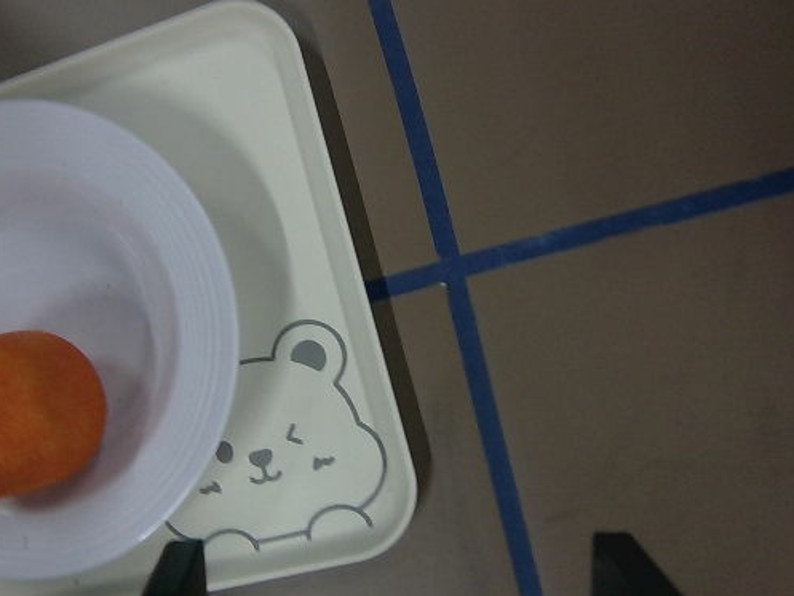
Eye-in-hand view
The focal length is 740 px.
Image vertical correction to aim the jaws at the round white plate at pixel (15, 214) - Up
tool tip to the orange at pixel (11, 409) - 21 centimeters
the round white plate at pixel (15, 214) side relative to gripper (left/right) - Left
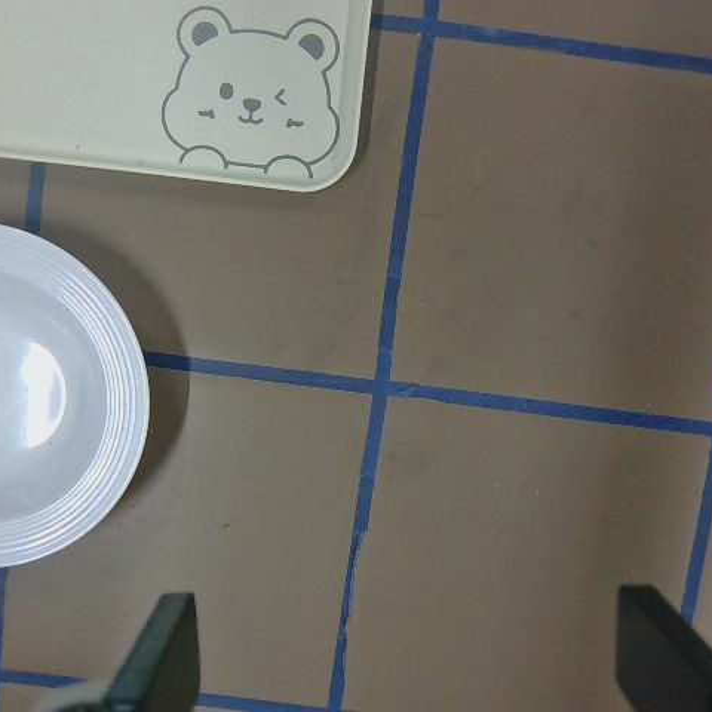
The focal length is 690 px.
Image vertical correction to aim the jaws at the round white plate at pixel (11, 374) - Up
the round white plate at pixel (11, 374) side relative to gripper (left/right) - Left
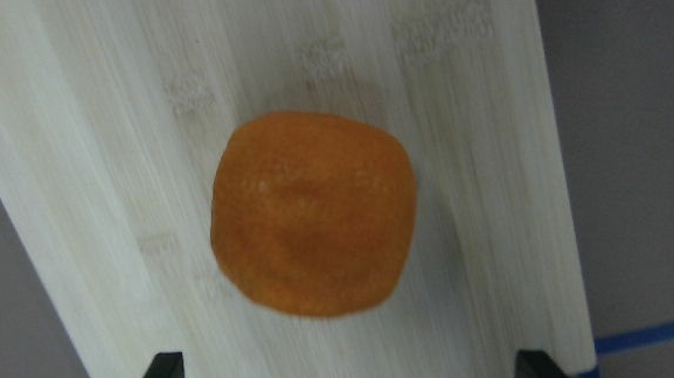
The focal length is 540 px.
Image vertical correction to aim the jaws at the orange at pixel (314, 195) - Up
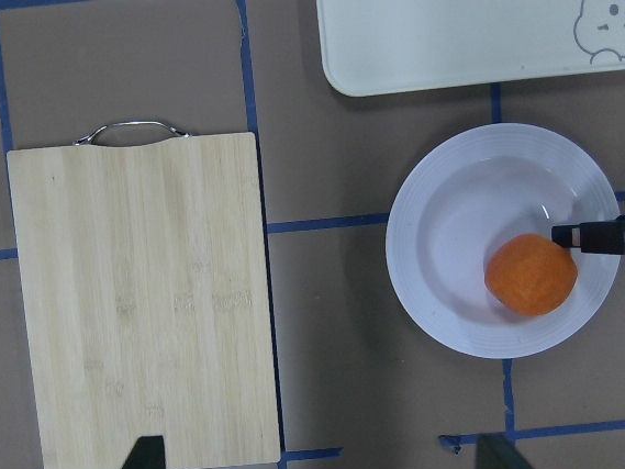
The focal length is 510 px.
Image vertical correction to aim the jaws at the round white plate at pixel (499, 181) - Up
